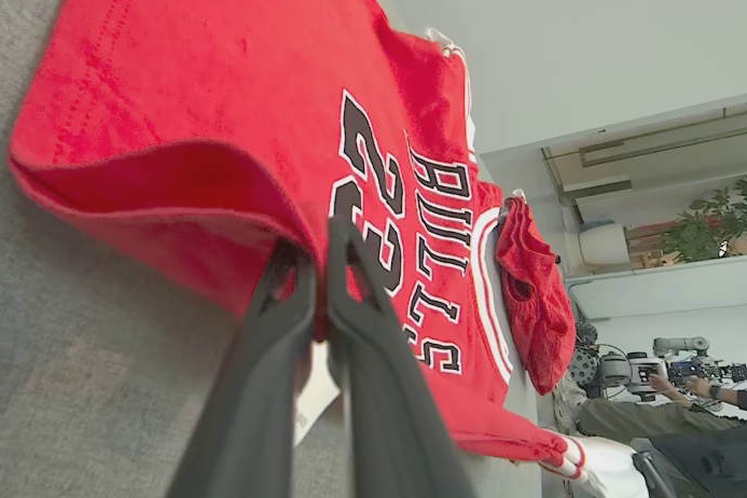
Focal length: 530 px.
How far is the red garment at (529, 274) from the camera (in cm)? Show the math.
True size: about 18.6 cm
Edges: (511, 199), (556, 381)
Size in pixels = sqrt((556 - 511)^2 + (381 - 199)^2) = 187 px
Distance = focal length * true size / size in pixels = 530 * 18.6 / 187 = 52.7 cm
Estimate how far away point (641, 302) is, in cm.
308.0
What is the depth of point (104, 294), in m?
0.14
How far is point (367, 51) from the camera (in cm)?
31.2
